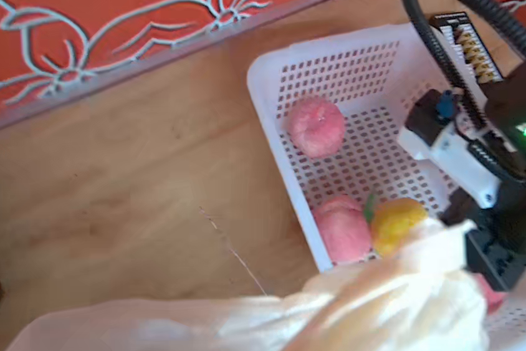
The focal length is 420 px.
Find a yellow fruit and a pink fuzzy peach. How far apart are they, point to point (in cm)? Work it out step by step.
Yellow fruit: pixel (396, 214), depth ≈ 44.9 cm
Pink fuzzy peach: pixel (313, 120), depth ≈ 48.4 cm
Difference in the image plane ≈ 12.8 cm
Depth difference = 48.4 - 44.9 = 3.5 cm
Straight-line distance = sqrt(difference in the image plane^2 + depth difference^2) = sqrt(12.8^2 + 3.5^2) = 13.3 cm
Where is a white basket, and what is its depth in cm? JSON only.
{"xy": [371, 68], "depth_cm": 53.3}
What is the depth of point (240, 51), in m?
0.587
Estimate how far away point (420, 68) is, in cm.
53.4
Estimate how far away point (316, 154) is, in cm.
49.5
